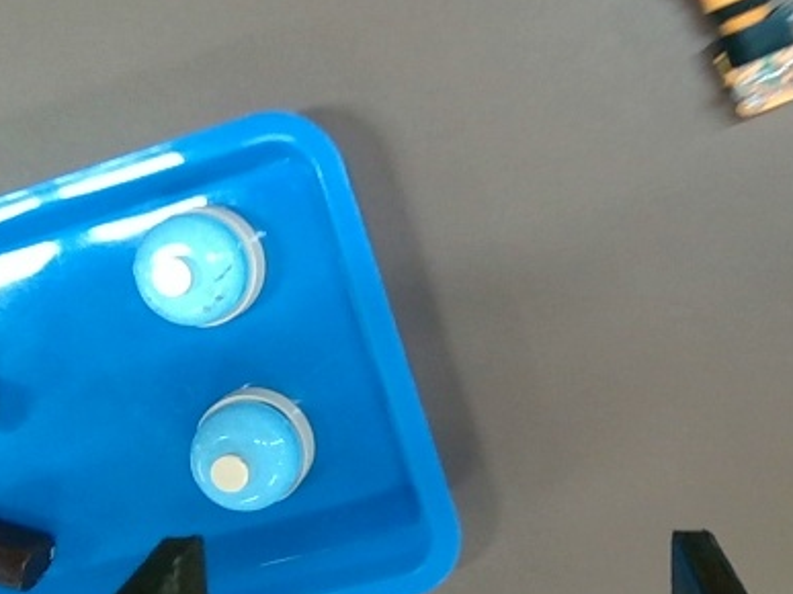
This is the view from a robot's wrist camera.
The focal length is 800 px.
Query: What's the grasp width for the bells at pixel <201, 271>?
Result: about 6.3 centimetres
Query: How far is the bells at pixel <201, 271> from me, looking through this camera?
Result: about 39.0 centimetres
